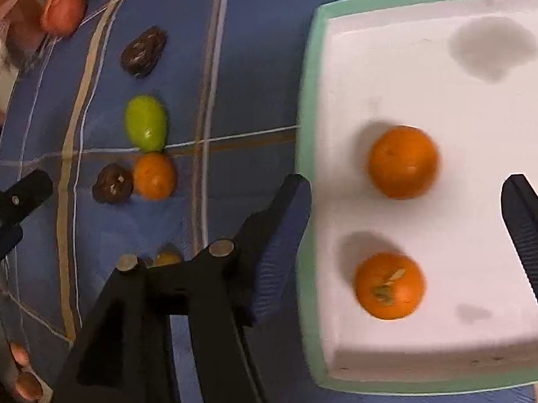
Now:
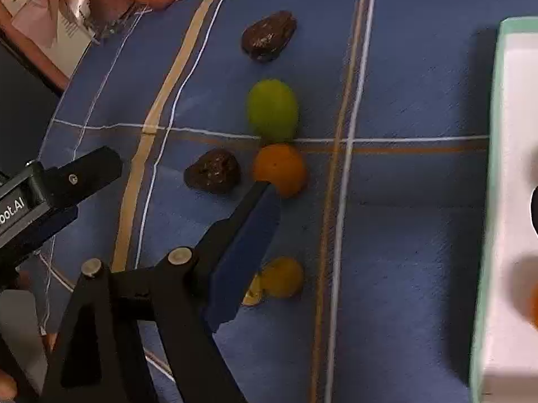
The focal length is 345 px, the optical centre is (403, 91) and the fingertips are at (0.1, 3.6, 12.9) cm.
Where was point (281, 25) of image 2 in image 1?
[150, 41]
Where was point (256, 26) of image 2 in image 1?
[130, 46]
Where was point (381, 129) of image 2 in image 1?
[230, 126]
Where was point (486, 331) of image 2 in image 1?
[324, 310]
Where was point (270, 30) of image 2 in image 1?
[142, 48]
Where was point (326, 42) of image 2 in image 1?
[189, 50]
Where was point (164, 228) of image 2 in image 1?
[88, 240]
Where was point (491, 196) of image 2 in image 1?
[309, 183]
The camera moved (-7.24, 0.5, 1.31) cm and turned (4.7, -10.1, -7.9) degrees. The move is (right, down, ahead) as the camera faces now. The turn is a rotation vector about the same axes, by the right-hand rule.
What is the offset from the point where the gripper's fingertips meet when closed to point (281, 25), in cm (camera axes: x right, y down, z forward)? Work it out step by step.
Match in image 1: (150, 41)
Lens distortion: too large to triangulate
Estimated depth ≈ 28.1 cm
Right of the camera ≈ -10.6 cm
Down from the camera ≈ -5.7 cm
From the fingertips = (right, down, depth) - fingertips = (-10.6, -5.7, 28.1) - (0.1, 3.6, 12.9) = (-10.7, -9.3, 15.2) cm
Would the fingertips close on that exact spot? no
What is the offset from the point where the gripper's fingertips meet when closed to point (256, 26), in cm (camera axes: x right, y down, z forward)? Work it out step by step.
Match in image 1: (130, 46)
Lens distortion: too large to triangulate
Estimated depth ≈ 27.6 cm
Right of the camera ≈ -12.7 cm
Down from the camera ≈ -5.7 cm
From the fingertips = (right, down, depth) - fingertips = (-12.7, -5.7, 27.6) - (0.1, 3.6, 12.9) = (-12.8, -9.3, 14.7) cm
Would the fingertips close on that exact spot? no
